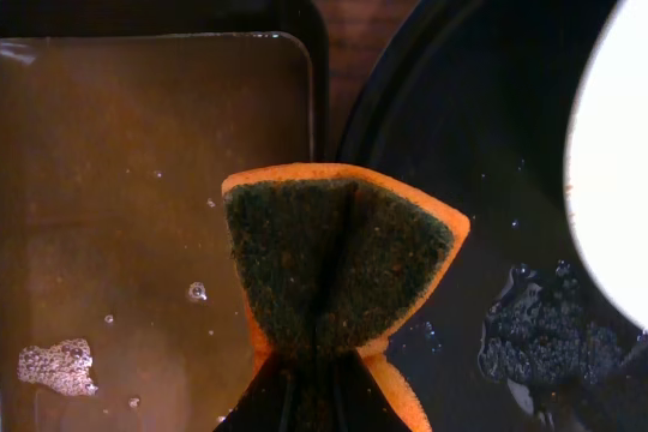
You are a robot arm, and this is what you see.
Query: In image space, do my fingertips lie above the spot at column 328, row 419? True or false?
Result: True
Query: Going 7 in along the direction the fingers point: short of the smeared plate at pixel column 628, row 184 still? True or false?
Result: False
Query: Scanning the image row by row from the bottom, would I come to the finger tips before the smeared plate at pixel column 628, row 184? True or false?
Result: True
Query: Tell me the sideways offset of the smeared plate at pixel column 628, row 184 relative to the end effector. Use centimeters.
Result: right by 15.6
